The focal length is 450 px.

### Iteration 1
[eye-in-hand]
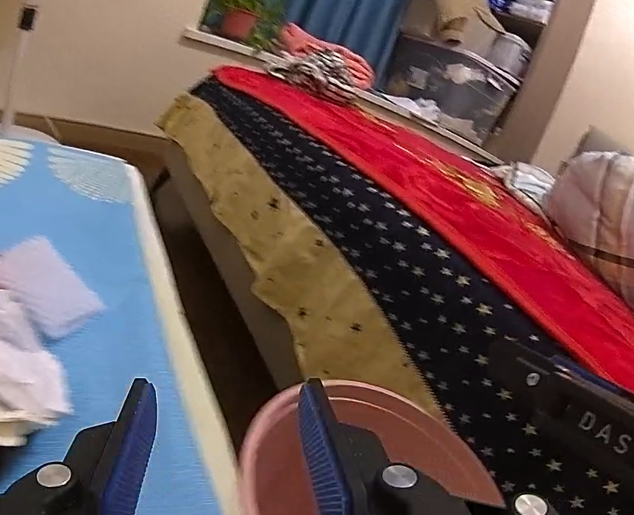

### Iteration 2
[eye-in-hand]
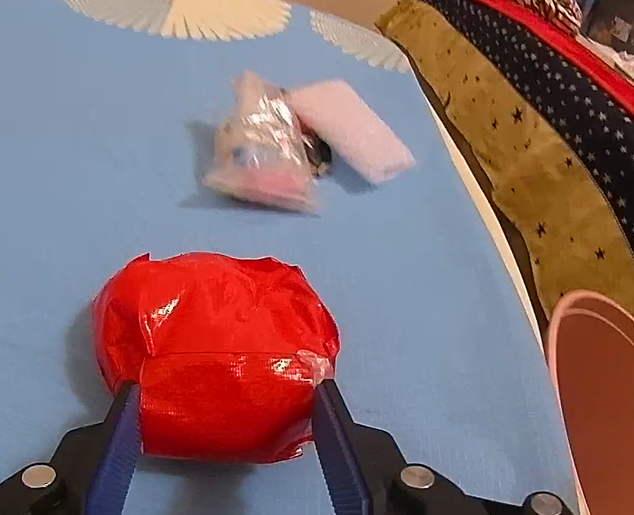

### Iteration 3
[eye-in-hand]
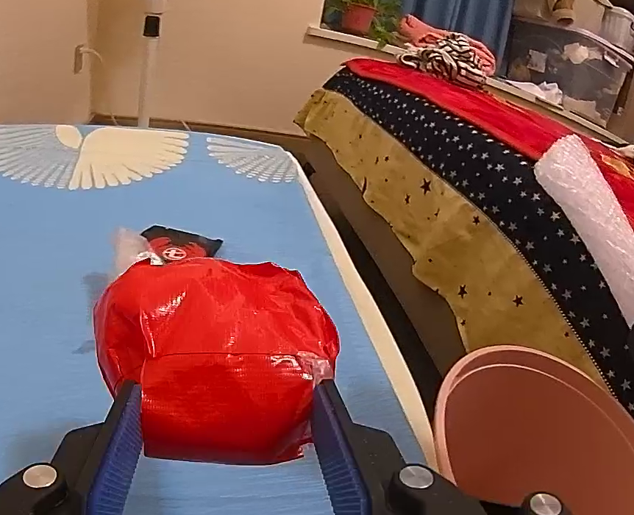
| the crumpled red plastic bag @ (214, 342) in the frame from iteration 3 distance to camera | 0.122 metres. |
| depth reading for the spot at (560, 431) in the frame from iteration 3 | 0.370 metres. |
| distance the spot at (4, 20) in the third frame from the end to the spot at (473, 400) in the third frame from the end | 1.608 metres. |
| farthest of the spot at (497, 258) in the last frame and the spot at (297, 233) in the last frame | The spot at (497, 258) in the last frame. |
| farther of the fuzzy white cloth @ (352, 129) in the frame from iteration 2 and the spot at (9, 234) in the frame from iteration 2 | The fuzzy white cloth @ (352, 129) in the frame from iteration 2. |
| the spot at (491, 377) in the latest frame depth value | 0.359 metres. |
